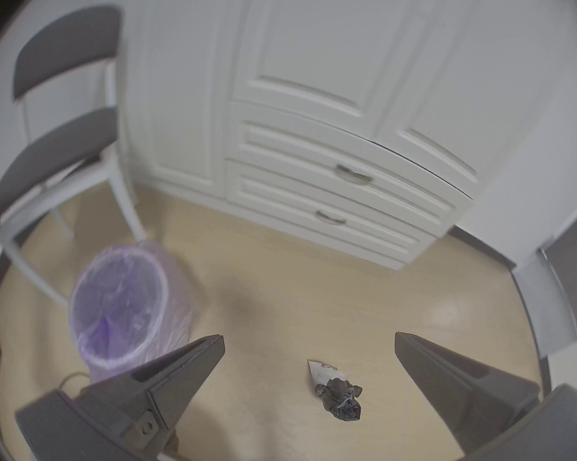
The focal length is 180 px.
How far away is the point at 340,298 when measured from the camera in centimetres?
60.4

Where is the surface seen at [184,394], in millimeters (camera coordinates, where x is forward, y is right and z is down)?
(52, -44, 64)

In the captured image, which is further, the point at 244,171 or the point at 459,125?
the point at 244,171

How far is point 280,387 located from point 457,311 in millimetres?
913

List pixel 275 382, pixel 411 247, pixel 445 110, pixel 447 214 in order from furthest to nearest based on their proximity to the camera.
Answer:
pixel 411 247
pixel 447 214
pixel 275 382
pixel 445 110

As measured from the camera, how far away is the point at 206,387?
35.5 cm

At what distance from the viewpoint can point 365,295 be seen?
0.63 metres

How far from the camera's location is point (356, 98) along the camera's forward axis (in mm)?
367

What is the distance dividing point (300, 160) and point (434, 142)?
0.37 meters

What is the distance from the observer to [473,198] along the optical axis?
405 millimetres

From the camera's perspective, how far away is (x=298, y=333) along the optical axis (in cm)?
50.0

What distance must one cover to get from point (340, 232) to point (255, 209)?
334mm

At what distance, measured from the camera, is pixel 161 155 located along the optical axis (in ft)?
2.07

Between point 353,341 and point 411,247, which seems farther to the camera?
point 411,247

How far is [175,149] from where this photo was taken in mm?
596

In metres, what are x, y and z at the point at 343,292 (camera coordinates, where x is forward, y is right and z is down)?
(0.624, 0.198, 0.223)

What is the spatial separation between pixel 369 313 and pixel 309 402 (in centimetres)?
36.2

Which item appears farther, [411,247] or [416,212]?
[411,247]

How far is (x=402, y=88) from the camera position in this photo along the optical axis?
315 mm

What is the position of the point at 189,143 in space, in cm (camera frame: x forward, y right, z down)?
(56.8, -34.1, -29.9)

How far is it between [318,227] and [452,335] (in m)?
0.79

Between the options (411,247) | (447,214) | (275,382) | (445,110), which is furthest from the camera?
(411,247)

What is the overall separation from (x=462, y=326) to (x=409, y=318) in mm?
379
